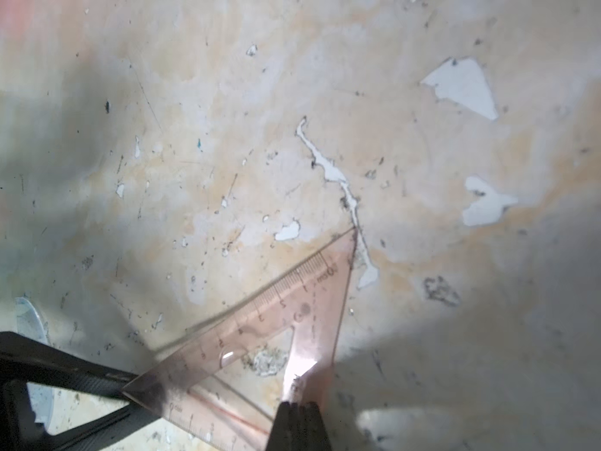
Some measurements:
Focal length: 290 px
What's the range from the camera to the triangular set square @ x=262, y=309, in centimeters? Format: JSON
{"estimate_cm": 10.4}
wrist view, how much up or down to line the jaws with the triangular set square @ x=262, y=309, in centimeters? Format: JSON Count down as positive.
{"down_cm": -2.4}
